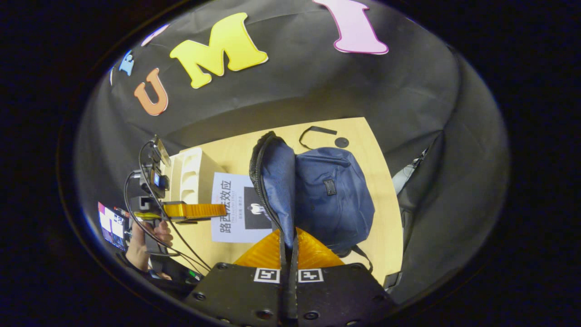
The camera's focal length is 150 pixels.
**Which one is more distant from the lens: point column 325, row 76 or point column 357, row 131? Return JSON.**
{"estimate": "point column 357, row 131"}

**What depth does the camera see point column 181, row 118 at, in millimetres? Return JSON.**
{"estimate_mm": 565}

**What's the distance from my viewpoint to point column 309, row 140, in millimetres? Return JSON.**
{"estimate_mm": 581}

